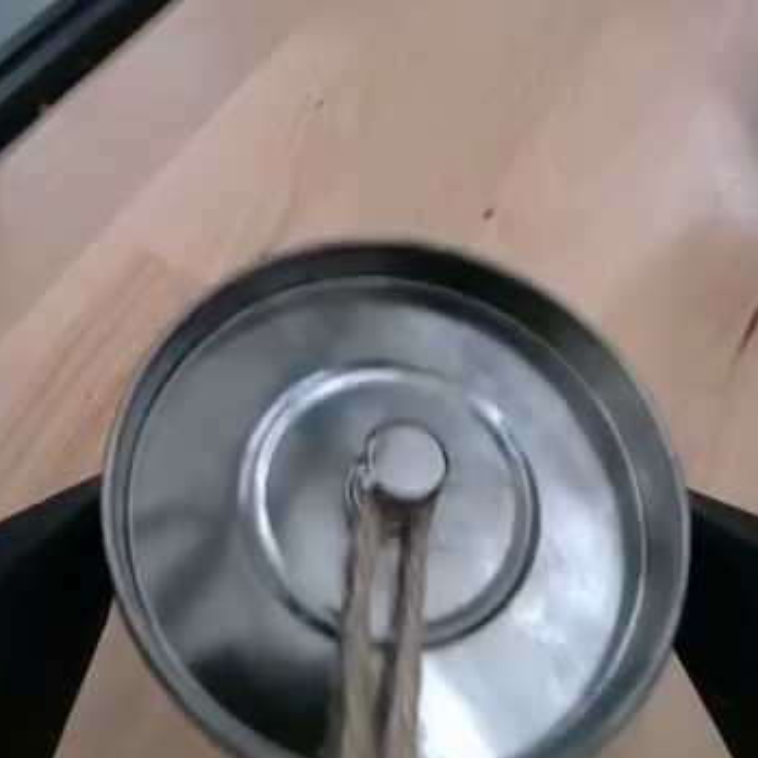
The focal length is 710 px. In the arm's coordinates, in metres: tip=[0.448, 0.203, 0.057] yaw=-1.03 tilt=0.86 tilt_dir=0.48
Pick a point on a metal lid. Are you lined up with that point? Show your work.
Metal lid: pixel (402, 470)
Where the gripper would land if it went straight down: (389, 508)
Gap right in the image ≈ -0.003 m
Gap up in the image ≈ -0.004 m
Image right, in the arm's axes = (cos(yaw), sin(yaw)) = (cos(-1.03), sin(-1.03)) = (0.515, -0.857)
Image up, in the arm's axes = (-sin(yaw), cos(yaw)) = (0.857, 0.515)
Move = gap right × image right + gap up × image up = -0.003 × (0.515, -0.857) + (-0.004) × (0.857, 0.515) = (-0.005, 0.001) m
Target = tip + move = (0.448, 0.203) + (-0.005, 0.001) = (0.443, 0.204) m
Length of the move = √((-0.005)² + 0.001²) = 0.005 m
Lined up (within 0.02 m)? 0.005 < 0.02, so yes
